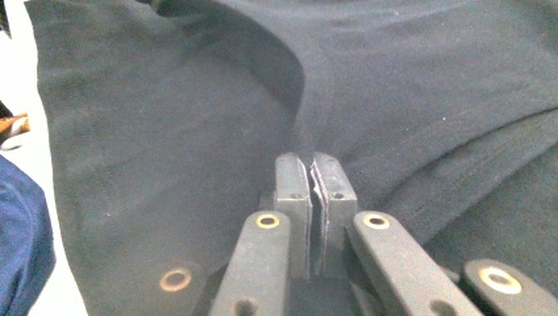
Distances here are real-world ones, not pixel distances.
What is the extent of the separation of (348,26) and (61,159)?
20.3 cm

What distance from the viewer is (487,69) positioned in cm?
18.5

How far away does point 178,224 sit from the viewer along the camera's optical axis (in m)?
0.139

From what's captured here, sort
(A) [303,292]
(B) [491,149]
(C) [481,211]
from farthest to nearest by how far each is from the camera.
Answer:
(B) [491,149], (C) [481,211], (A) [303,292]

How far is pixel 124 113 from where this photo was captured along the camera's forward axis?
0.175 m

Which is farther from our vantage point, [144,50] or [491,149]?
[144,50]

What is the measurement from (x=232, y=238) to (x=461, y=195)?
0.103 metres

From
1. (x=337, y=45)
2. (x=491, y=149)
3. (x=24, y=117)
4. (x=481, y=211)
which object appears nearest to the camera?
(x=481, y=211)

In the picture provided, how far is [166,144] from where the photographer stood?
0.163m

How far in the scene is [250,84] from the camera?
0.185 metres

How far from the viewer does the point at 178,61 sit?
19.6 centimetres

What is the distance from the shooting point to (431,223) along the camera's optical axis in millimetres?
116

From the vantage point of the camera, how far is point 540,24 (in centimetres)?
20.0

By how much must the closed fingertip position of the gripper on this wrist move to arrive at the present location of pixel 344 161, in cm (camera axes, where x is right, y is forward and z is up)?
(2.5, 3.4, 0.4)

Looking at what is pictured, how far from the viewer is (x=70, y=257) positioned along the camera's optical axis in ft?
0.426

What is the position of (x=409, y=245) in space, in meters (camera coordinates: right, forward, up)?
(0.029, 0.062, -0.019)

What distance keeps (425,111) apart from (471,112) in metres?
0.026

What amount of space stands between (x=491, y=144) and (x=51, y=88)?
266 millimetres

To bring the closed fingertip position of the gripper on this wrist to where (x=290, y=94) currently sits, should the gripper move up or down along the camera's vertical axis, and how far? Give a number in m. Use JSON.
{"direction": "up", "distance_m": 0.045}

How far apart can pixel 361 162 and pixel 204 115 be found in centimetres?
9.5

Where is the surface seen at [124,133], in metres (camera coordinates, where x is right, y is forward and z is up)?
(-0.091, 0.168, 0.014)

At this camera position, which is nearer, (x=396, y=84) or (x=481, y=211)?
(x=481, y=211)

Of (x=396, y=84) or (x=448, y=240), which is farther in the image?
(x=396, y=84)

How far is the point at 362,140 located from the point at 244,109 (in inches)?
2.83

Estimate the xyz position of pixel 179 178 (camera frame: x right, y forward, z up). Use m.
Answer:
(-0.052, 0.152, -0.011)

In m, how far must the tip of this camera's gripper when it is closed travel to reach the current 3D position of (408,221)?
0.049

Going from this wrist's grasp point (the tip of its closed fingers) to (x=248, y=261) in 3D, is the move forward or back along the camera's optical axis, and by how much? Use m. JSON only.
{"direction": "back", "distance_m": 0.055}
